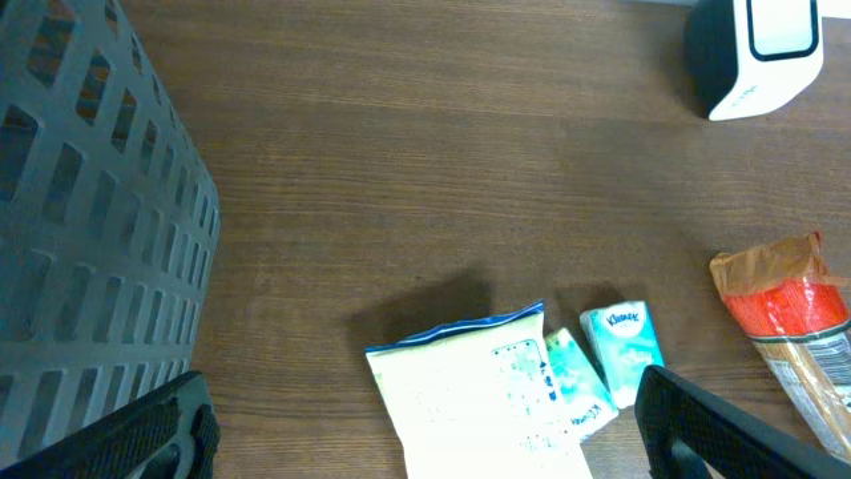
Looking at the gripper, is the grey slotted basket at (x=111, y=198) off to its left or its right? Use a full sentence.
To center on the grey slotted basket, the arm must translate left.

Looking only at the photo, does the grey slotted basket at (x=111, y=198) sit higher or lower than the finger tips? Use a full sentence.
In the photo, the grey slotted basket at (x=111, y=198) appears higher than the finger tips.

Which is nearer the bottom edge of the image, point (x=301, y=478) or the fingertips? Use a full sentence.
Point (x=301, y=478) is closer to the bottom edge than the fingertips.

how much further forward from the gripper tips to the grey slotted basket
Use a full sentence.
Along the gripper's pointing direction, the grey slotted basket lies ahead of the fingertips by 10.5 centimetres.

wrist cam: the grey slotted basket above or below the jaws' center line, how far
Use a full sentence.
In gripper coordinates, the vertical delta from the gripper's pointing axis to the grey slotted basket is 0.6 centimetres up.

